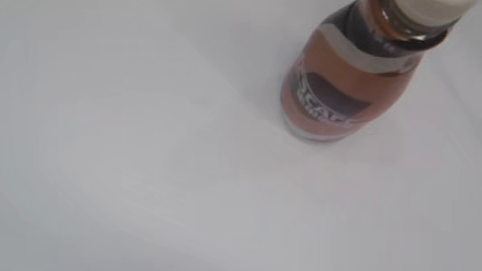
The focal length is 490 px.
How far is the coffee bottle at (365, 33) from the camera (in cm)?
22.2
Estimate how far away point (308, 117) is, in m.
0.28
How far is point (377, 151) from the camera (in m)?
0.33
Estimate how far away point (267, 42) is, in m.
0.32
